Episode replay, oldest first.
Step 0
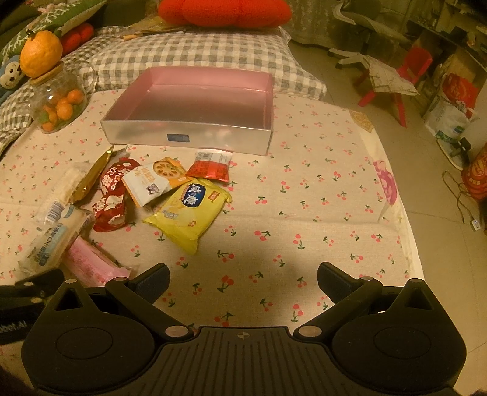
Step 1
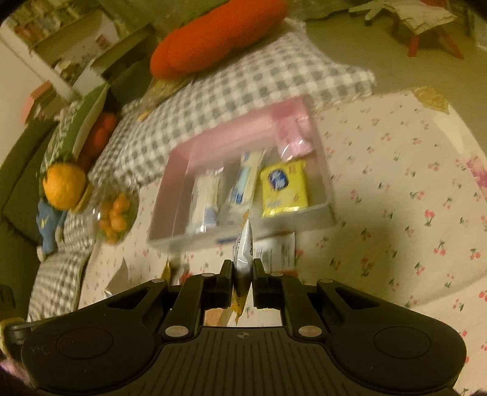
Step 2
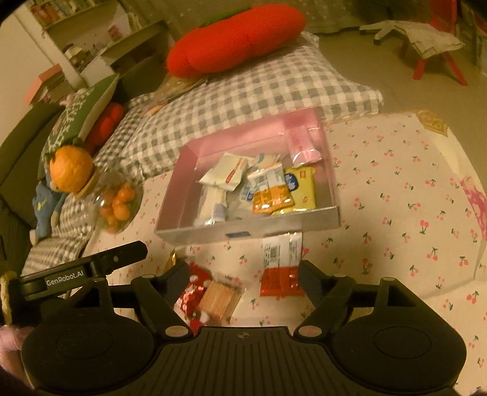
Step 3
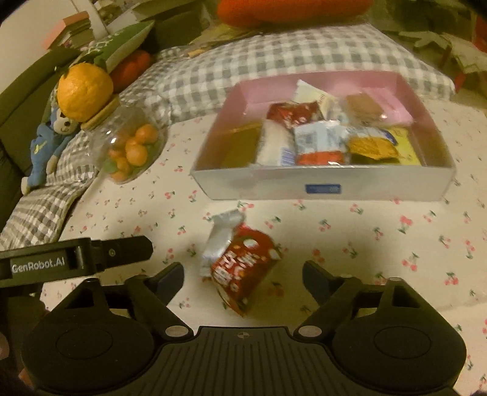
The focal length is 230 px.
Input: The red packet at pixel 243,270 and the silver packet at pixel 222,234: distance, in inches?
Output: about 2.1 inches
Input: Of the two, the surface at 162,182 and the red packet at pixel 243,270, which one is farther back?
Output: the surface at 162,182
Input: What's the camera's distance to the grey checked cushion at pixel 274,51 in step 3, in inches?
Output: about 12.0 inches
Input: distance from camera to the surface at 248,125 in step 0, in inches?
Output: about 13.5 inches
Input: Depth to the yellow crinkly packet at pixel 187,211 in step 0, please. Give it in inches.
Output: about 8.8 inches
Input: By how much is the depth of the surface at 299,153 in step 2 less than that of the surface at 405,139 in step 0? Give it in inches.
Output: 26.7 inches
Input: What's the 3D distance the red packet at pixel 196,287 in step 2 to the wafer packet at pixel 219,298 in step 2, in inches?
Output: about 1.3 inches
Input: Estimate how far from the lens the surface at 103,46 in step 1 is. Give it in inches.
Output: about 53.1 inches
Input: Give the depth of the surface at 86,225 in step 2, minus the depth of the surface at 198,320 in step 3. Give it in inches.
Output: 11.6 inches
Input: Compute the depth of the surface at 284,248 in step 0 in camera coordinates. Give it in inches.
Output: about 9.4 inches
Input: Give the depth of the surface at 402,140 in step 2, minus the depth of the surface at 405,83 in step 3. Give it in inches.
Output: 2.6 inches
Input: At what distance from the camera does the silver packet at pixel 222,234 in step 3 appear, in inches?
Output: about 8.0 inches
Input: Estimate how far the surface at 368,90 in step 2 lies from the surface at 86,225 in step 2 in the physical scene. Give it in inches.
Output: about 26.9 inches
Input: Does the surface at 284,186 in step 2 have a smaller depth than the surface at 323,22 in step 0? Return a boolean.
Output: true
